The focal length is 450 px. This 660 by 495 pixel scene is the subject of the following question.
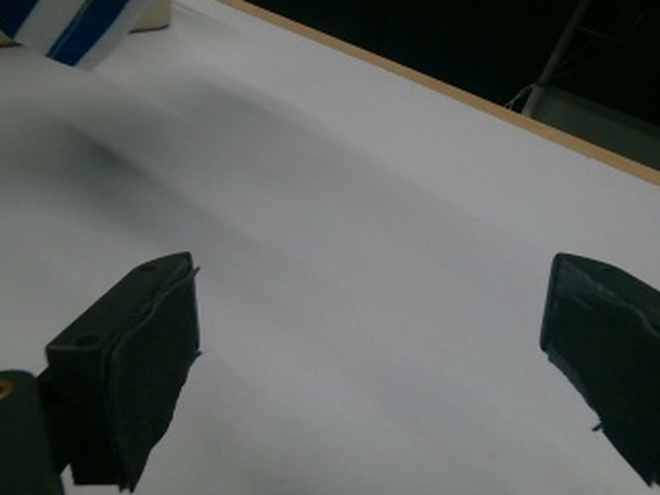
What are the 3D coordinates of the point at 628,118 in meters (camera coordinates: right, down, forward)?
(0.976, -0.423, 1.455)

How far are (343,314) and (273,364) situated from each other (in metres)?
0.04

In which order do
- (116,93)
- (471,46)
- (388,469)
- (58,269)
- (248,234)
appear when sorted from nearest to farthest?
(388,469) < (58,269) < (248,234) < (116,93) < (471,46)

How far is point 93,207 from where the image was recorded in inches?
8.16

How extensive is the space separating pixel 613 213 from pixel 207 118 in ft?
0.93

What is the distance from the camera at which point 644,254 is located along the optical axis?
0.903 feet

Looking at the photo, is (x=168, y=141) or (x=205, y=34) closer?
(x=168, y=141)

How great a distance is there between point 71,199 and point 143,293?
0.16 meters

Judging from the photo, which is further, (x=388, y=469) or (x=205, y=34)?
(x=205, y=34)

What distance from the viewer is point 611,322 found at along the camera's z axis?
0.08 meters

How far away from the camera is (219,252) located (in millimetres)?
200

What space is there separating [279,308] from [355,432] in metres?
0.06

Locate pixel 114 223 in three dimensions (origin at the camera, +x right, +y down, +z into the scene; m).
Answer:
(-0.097, -0.011, 0.201)

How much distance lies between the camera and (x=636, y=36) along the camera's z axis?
1358 mm

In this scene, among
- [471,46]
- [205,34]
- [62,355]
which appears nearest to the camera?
[62,355]

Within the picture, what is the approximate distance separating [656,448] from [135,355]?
0.08 m

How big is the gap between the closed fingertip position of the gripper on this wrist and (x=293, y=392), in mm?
67

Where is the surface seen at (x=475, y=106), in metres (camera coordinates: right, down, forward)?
(0.155, -0.150, 0.476)

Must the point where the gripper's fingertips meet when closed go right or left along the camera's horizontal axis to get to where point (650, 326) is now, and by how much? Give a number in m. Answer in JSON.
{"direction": "right", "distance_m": 0.040}

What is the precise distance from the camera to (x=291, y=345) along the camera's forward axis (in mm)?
171

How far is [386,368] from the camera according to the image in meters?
0.17

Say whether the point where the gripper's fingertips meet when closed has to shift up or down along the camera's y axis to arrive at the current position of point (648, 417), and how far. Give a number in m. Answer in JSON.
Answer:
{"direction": "down", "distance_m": 0.020}

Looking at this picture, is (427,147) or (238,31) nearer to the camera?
(427,147)

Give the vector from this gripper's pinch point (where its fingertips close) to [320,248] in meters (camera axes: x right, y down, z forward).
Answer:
(-0.014, -0.006, 0.103)

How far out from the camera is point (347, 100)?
14.39 inches

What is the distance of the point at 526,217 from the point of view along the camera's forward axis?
0.912ft

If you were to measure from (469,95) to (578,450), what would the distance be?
419mm
